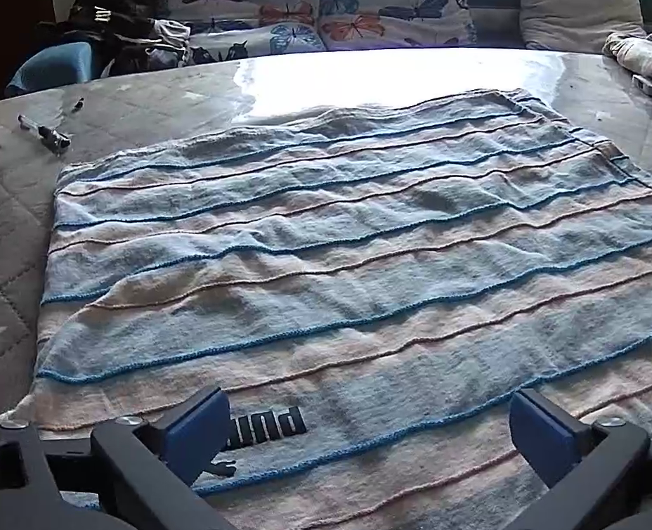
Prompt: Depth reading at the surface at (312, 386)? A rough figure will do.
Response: about 0.21 meters

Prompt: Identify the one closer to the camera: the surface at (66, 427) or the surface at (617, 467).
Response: the surface at (617, 467)

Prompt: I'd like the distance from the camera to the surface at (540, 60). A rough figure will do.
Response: about 0.58 meters

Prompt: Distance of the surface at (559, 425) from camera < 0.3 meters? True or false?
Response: true

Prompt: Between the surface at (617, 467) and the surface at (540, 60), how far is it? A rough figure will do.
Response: about 0.63 meters

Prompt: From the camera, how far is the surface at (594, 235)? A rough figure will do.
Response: about 0.28 meters

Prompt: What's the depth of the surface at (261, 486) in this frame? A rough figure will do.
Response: about 0.17 meters

